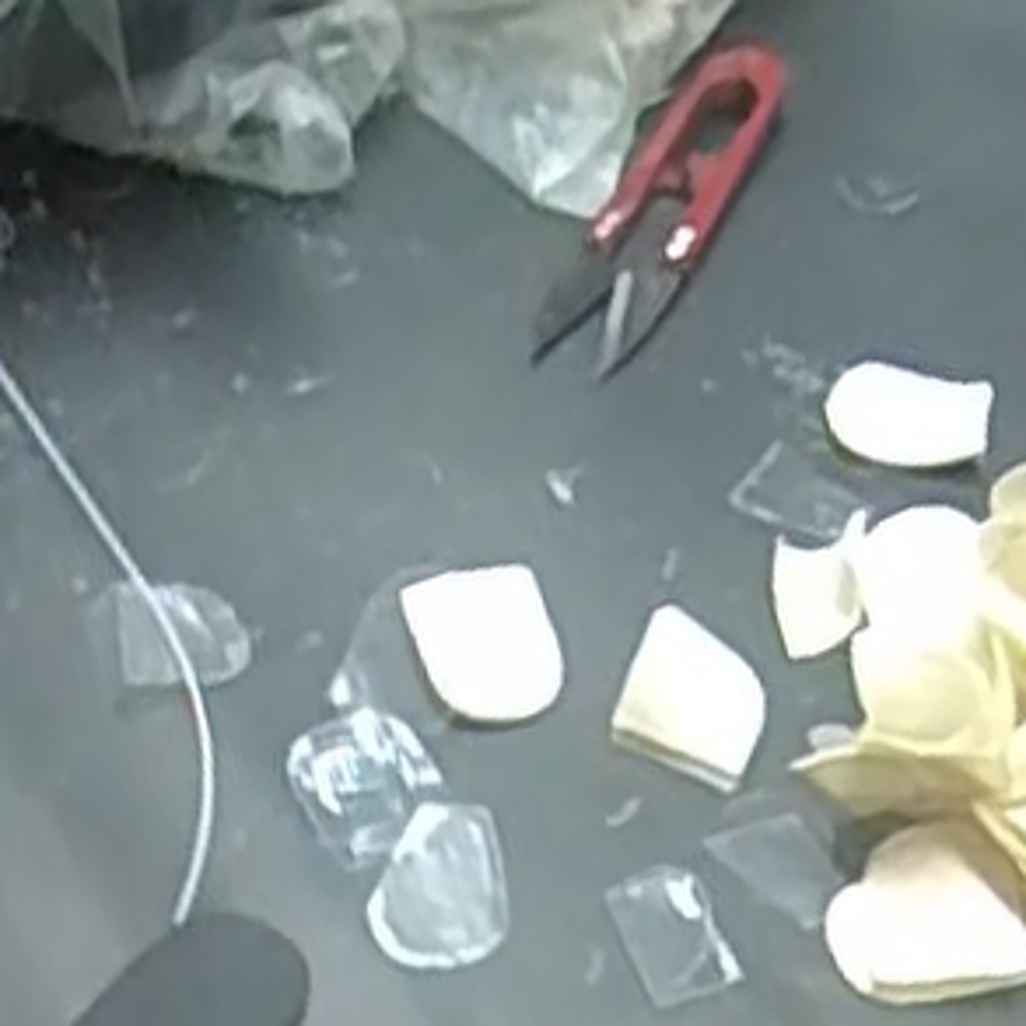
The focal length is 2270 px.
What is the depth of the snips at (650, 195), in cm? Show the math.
Edge pixels: (737, 43), (543, 360)
Physical size ≈ 7.7 cm
Apparent size = sqrt((737 - 543)^2 + (360 - 43)^2) = 372 px
Depth = focal length * physical size / apparent size = 2270 * 7.7 / 372 = 47.0 cm
